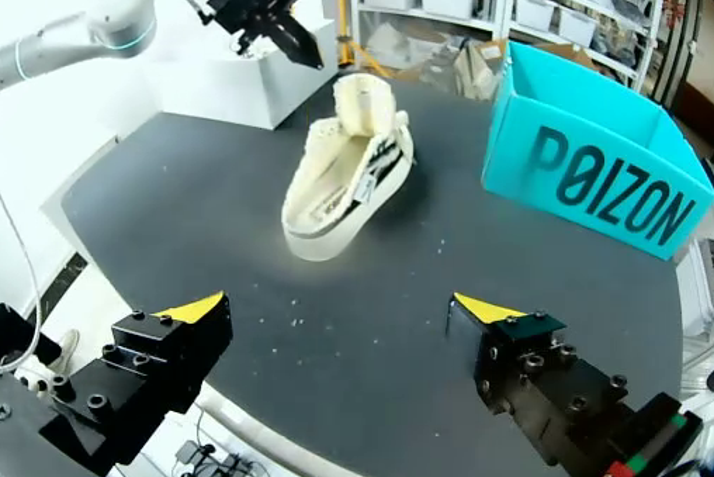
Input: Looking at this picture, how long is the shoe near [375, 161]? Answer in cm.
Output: around 21.6 cm
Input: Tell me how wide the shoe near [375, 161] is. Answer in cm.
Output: Something like 12.0 cm.
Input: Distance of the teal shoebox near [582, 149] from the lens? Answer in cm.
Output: It's 27.1 cm away.
